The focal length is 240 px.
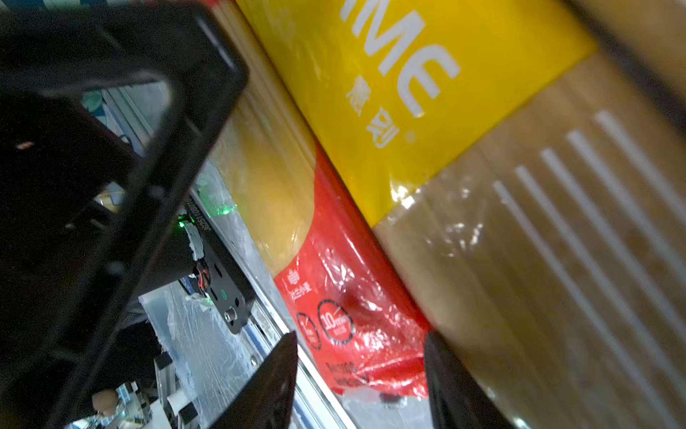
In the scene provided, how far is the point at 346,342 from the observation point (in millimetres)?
105

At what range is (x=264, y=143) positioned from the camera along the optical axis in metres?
0.114

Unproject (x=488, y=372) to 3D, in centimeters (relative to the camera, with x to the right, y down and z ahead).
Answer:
(4.1, 5.0, 7.7)

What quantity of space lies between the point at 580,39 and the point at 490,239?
46mm

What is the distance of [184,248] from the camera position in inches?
9.00

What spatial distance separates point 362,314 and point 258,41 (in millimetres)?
122

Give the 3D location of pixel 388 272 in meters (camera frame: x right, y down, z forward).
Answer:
(0.011, 0.024, 0.092)

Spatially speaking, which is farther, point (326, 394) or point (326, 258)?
point (326, 394)

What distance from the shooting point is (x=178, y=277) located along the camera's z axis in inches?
9.10

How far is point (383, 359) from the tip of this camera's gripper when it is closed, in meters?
0.013

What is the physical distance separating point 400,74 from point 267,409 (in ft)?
0.327

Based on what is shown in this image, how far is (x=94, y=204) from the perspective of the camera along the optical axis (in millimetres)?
115

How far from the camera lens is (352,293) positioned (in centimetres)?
9.8

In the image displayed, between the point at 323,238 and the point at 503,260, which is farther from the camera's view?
the point at 323,238

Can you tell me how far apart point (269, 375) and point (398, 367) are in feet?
0.135

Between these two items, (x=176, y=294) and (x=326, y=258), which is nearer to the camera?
(x=326, y=258)

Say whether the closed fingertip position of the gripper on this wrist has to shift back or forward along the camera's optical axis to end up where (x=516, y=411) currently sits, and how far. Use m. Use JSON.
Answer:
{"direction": "back", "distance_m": 0.020}

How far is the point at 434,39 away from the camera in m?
0.063

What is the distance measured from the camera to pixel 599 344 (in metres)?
0.058

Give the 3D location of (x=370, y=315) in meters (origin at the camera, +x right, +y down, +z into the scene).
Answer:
(0.005, 0.040, 0.096)

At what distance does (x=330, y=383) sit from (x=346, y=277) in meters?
0.059

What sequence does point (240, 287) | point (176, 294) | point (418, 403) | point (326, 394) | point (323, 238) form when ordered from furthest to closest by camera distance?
point (176, 294), point (240, 287), point (326, 394), point (323, 238), point (418, 403)

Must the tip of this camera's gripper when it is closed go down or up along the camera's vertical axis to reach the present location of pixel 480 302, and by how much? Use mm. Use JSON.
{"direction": "up", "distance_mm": 23}

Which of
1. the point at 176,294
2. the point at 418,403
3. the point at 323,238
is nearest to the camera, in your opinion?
the point at 418,403

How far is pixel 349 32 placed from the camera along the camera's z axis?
7.4 cm

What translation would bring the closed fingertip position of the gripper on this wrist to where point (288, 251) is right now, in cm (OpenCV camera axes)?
(-3.3, -3.0, 2.1)
